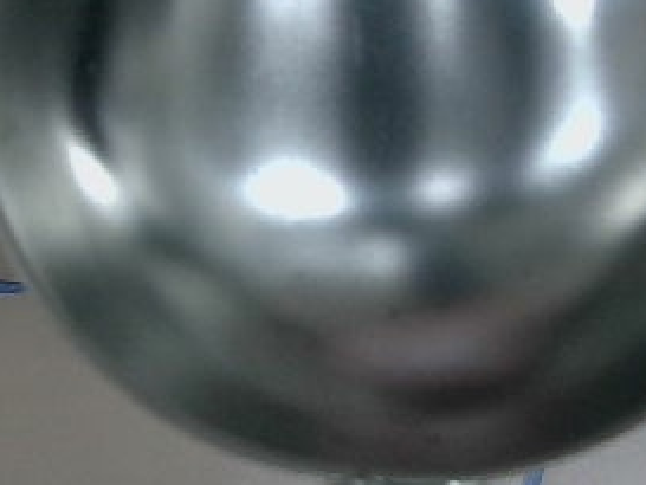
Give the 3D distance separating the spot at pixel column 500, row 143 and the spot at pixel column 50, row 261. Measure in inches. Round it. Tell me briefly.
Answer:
I'd say 2 inches.
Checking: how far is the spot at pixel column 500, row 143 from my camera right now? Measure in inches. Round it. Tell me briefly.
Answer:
4 inches from the camera.
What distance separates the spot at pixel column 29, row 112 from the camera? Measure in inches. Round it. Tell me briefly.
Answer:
Around 4 inches.
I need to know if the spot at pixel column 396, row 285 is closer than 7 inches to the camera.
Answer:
Yes
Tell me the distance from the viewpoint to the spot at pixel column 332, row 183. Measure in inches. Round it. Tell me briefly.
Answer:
The depth is 4 inches.
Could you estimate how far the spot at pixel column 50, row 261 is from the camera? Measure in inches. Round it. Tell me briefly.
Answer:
Approximately 4 inches.
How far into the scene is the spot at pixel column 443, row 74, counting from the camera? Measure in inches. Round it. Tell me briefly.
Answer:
Its depth is about 4 inches.
